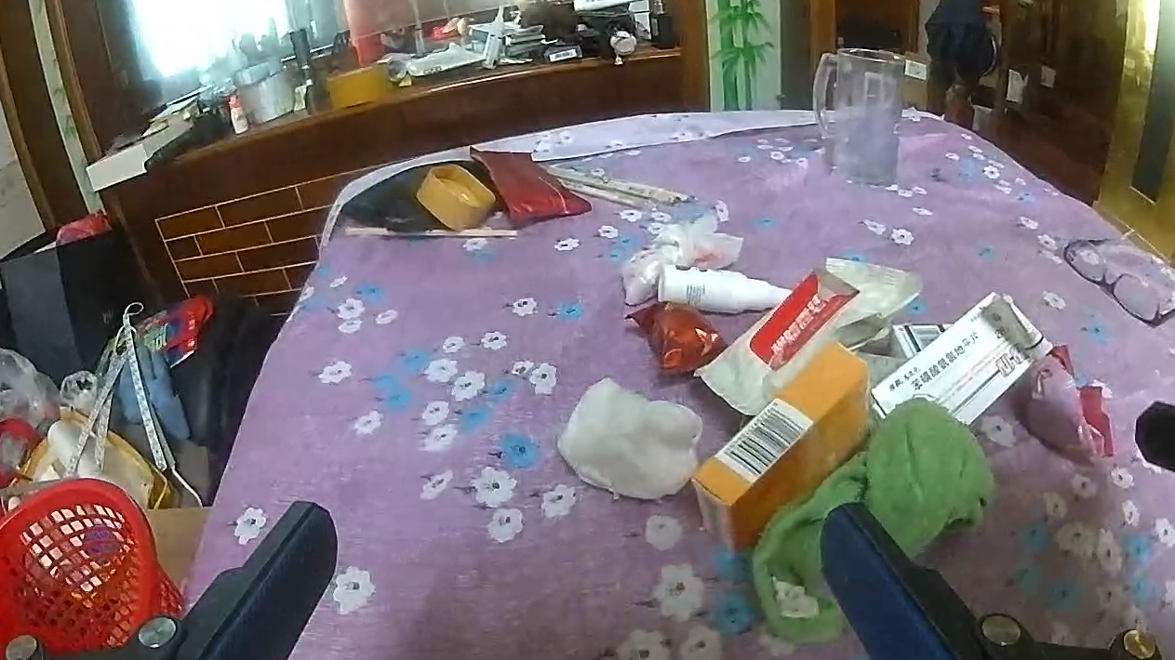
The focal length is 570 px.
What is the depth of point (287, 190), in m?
0.90
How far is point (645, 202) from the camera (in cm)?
56.9
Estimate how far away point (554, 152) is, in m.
0.71
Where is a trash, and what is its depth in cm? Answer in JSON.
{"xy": [622, 442], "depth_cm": 26.2}
